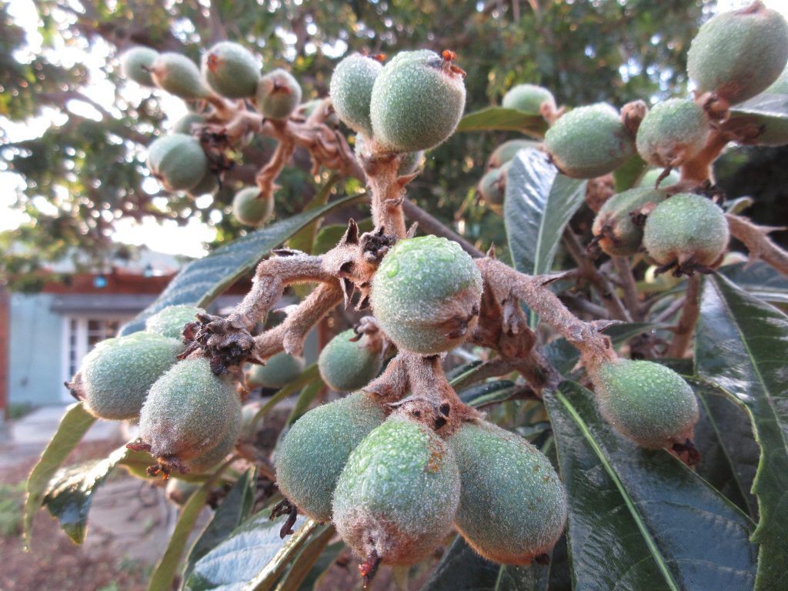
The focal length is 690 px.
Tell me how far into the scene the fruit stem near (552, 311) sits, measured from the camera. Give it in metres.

It's about 0.18 metres away.

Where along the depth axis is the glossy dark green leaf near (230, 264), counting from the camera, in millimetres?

248 millimetres, roughly.

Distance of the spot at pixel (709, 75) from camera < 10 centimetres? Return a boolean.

false

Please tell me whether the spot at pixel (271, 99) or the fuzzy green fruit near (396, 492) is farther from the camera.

The more distant is the spot at pixel (271, 99).

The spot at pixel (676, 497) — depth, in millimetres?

Around 181 millimetres.

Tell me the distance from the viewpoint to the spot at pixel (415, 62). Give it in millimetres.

The camera is 174 millimetres from the spot at pixel (415, 62).

